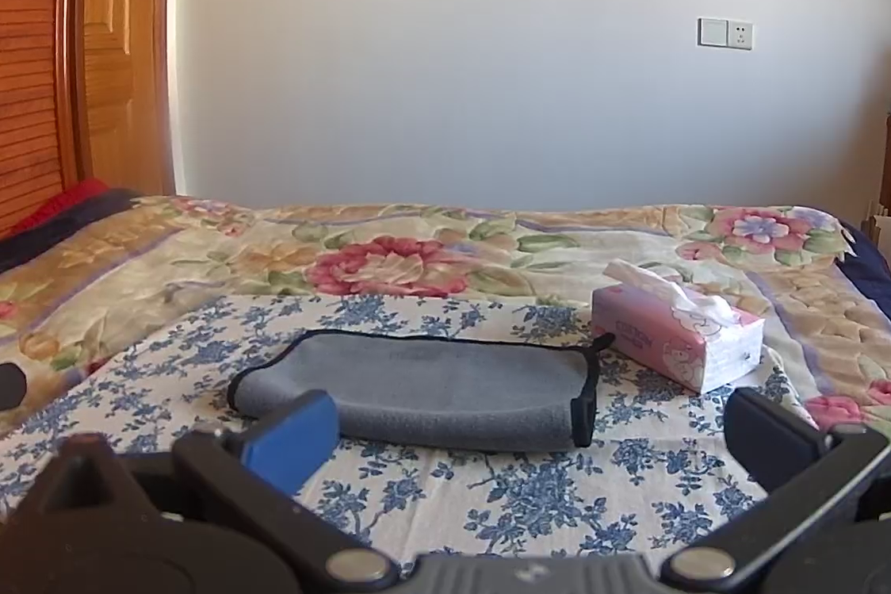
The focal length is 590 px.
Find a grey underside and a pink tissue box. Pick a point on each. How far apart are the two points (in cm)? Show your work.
Grey underside: at (461, 395), depth: about 49.4 cm
Pink tissue box: at (690, 349), depth: about 51.1 cm
Gap in the image plane: about 20.6 cm
Depth gap = 51.1 - 49.4 = 1.7 cm
Straight-line distance = sqrt(gap in the image plane^2 + depth gap^2) = sqrt(20.6^2 + 1.7^2) = 20.7 cm
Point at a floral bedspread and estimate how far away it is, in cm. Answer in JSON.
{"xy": [510, 274], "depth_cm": 89.1}
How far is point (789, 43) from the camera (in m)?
1.677
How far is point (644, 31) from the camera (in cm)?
172.2
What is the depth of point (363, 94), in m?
1.863
